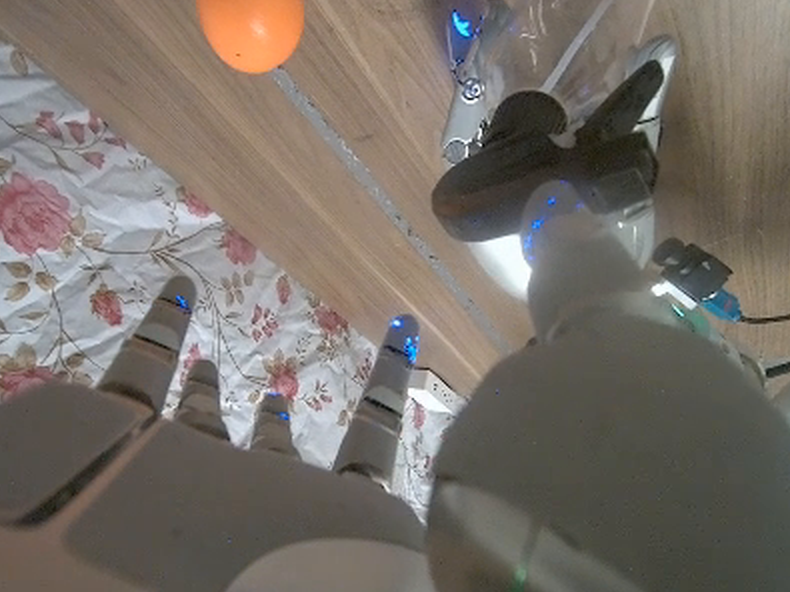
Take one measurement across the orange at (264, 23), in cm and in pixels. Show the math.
Physical size ~ 6.8 cm
Edges: (201, 23), (303, 23)
Size in the image = 303 - 201 = 102 px
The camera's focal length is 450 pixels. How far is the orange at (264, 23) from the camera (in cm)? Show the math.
Depth = focal length * physical size / size in the image = 450 * 6.8 / 102 = 30.0 cm
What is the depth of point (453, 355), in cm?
84.1
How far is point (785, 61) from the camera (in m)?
0.28
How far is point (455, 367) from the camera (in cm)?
88.2
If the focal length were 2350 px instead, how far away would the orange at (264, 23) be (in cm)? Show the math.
Depth = focal length * physical size / size in the image = 2350 * 6.8 / 102 = 156.7 cm
